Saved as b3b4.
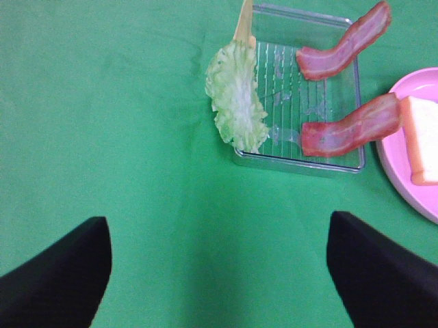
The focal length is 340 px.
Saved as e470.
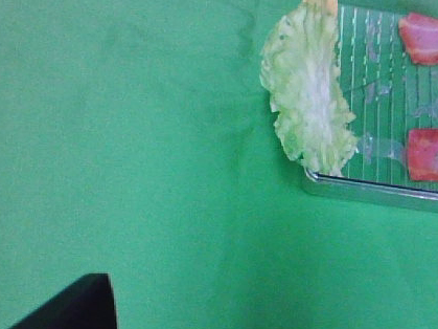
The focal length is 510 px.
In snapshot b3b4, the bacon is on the right.
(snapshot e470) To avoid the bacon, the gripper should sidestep left.
